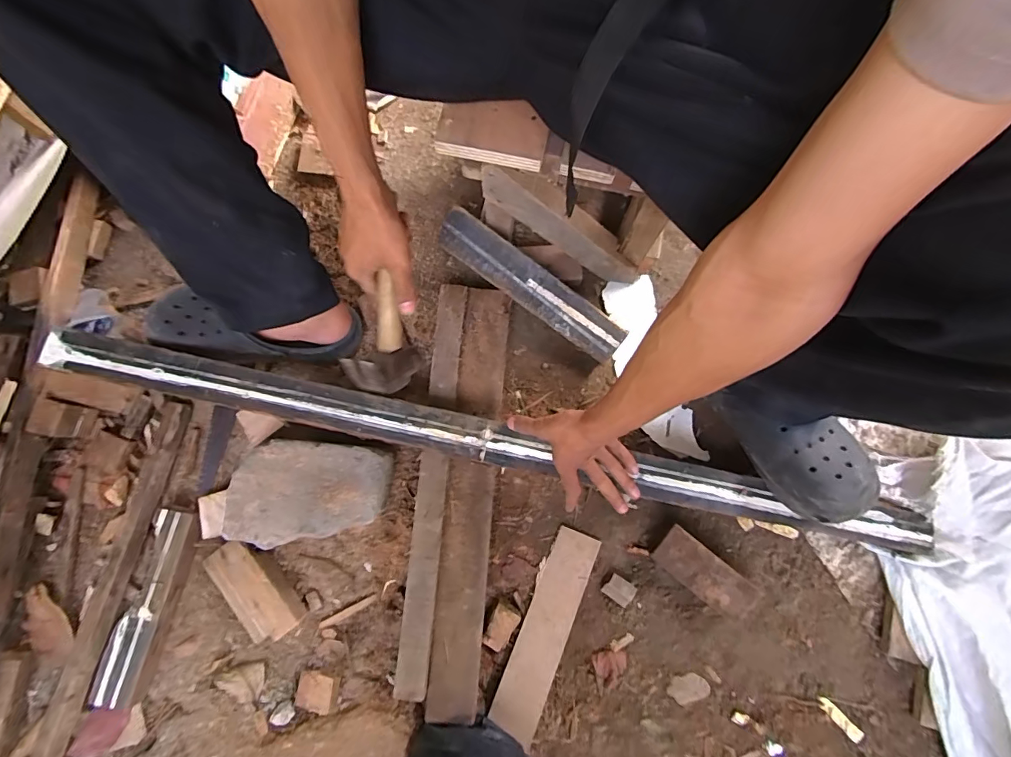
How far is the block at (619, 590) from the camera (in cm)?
60.0
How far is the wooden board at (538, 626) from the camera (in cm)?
59.4
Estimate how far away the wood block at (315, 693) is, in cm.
59.3
